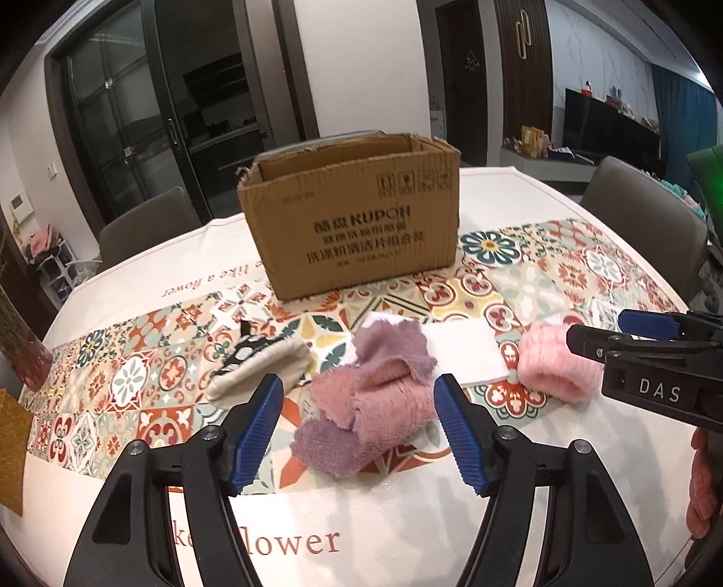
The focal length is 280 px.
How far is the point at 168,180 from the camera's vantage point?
127.0 centimetres

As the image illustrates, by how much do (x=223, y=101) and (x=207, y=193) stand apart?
1.25 metres

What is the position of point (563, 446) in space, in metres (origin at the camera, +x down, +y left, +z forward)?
(0.121, -0.178, 0.169)

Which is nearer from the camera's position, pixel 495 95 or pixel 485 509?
pixel 485 509

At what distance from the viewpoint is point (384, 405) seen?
0.587 ft

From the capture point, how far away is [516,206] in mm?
463

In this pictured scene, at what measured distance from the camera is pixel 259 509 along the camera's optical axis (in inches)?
6.84

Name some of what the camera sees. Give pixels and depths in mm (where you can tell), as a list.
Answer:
- white folded cloth (466, 355): 250 mm
- open cardboard box (353, 230): 289 mm
- vase (25, 357)
- brown mat (11, 452)
- pink fluffy roll (556, 366): 181 mm

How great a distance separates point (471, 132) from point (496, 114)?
58.0 cm

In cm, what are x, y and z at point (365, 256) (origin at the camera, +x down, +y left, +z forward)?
(-5.8, -0.8, 31.5)

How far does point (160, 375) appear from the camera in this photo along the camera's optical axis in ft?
0.93

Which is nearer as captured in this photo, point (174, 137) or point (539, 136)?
point (174, 137)

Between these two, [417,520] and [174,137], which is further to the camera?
[174,137]

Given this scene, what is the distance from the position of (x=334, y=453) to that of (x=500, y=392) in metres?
0.16

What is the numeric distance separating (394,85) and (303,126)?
51.3 cm

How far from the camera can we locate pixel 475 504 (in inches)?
6.21

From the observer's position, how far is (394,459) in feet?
0.64

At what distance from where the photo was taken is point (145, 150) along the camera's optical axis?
109.9 centimetres
